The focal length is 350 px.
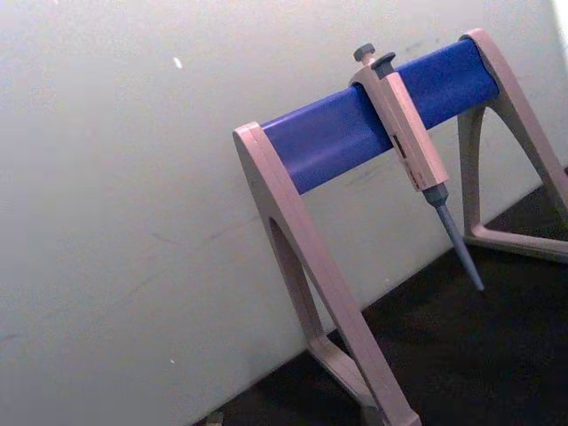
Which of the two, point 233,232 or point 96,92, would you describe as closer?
point 96,92

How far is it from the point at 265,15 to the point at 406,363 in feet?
1.131

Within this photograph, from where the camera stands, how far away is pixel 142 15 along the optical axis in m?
0.316

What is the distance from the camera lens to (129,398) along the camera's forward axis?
384 mm

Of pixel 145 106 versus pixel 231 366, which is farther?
pixel 231 366

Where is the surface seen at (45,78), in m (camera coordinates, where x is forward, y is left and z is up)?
(0.302, 0.209, 0.113)

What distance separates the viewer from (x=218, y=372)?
0.414 metres

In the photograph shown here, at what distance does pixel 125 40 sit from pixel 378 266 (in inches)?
14.80

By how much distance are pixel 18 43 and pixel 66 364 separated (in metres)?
0.306

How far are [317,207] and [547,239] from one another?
22.5 cm

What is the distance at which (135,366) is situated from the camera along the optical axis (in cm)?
38.0

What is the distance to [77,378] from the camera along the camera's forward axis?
362 millimetres

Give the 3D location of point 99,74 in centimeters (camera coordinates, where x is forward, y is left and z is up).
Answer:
(31.5, 16.8, 12.1)

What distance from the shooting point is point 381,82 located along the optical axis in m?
0.206

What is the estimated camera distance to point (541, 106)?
501mm

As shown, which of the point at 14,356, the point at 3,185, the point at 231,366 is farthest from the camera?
the point at 231,366

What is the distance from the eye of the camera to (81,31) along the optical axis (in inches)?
11.95

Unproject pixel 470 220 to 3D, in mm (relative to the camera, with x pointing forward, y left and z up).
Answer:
(378, -202, -14)

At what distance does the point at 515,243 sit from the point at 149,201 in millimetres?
354

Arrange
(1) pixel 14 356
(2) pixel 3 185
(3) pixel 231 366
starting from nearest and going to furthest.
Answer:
(2) pixel 3 185
(1) pixel 14 356
(3) pixel 231 366

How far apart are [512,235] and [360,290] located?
0.184m

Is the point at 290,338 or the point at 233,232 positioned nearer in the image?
the point at 233,232

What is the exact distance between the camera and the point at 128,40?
317mm
